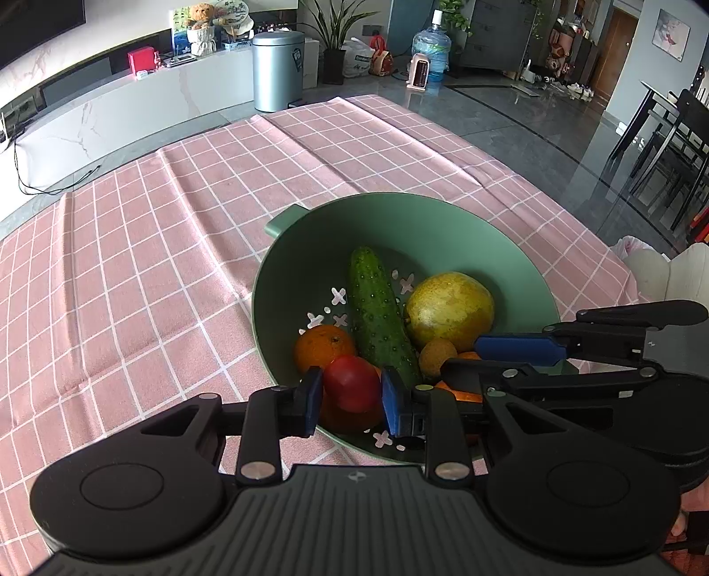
narrower than 10mm, the red tomato located at x=350, y=380? -> no
what is distance of the bumpy dark green cucumber located at x=382, y=340 to the camera
Answer in a sentence. -> The bumpy dark green cucumber located at x=382, y=340 appears at a camera distance of 217mm.
depth check: the red tomato located at x=350, y=380 vs the green bowl located at x=422, y=236, which is farther
Answer in a sentence. -> Depth comparison of the red tomato located at x=350, y=380 and the green bowl located at x=422, y=236: the farther is the green bowl.
